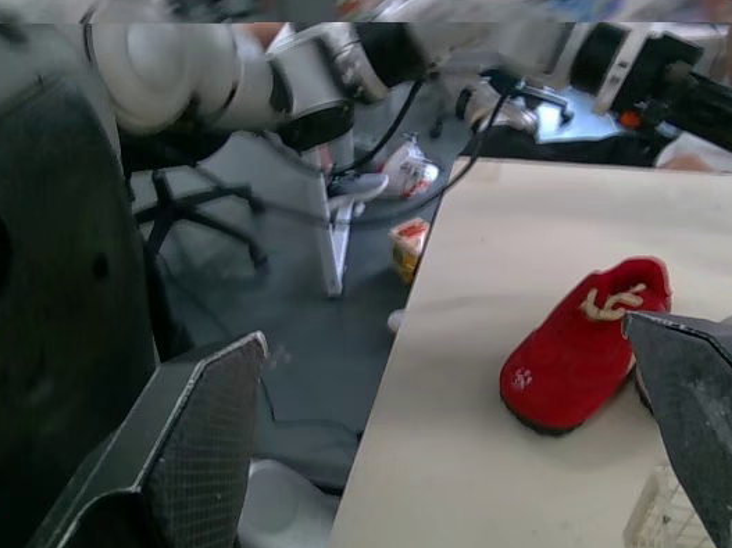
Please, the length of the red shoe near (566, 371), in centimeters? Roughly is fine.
15
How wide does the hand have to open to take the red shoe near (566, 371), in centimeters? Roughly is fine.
7
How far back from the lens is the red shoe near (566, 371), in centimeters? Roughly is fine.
36
